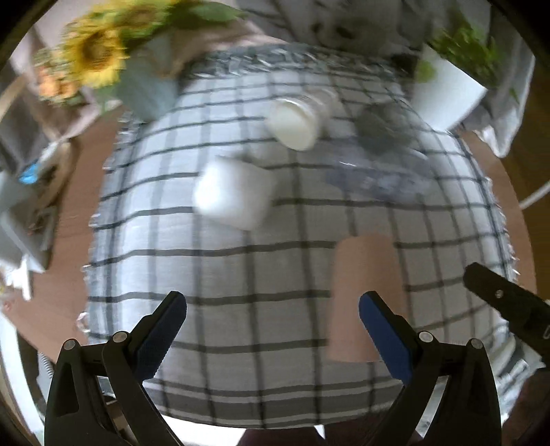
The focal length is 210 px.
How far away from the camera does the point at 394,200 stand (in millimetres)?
212

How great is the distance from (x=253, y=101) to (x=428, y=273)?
37.0 cm

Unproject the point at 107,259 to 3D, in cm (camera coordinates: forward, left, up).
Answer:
(22.8, 23.2, -3.8)

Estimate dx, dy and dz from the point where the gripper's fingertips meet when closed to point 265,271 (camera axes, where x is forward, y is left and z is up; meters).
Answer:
(0.089, 0.007, -0.006)

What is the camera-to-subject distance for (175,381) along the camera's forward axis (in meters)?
0.18

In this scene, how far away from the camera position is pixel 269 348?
193mm

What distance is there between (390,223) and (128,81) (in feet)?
1.39

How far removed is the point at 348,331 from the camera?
147mm

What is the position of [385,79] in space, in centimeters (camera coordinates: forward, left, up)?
(33.1, -25.4, 34.8)

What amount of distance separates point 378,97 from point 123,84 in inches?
17.80

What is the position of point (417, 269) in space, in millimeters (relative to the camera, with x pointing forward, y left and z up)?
(211, -176, -45)

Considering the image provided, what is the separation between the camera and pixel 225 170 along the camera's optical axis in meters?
0.19

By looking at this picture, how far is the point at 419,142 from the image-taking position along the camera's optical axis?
27.5 centimetres

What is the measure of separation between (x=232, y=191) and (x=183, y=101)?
0.961 feet

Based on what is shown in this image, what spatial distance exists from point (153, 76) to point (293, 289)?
0.37 metres

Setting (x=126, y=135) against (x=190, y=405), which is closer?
(x=190, y=405)

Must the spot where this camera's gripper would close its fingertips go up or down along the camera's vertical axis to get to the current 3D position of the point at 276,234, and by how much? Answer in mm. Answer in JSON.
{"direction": "up", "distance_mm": 33}

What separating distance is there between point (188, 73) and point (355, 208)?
16.91 inches

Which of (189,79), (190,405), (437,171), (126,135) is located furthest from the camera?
(189,79)

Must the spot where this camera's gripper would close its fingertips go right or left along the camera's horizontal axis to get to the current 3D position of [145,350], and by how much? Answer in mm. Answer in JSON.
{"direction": "left", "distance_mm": 49}

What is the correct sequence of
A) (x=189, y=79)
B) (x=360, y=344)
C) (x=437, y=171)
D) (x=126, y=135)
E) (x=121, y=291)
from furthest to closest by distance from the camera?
(x=189, y=79) > (x=126, y=135) > (x=437, y=171) > (x=121, y=291) > (x=360, y=344)

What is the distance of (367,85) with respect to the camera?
1.073 ft

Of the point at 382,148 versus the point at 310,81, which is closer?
the point at 382,148

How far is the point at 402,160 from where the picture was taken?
184 mm

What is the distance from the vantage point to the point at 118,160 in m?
0.28

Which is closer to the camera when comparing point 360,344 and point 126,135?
point 360,344

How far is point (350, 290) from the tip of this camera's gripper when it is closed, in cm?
7.3
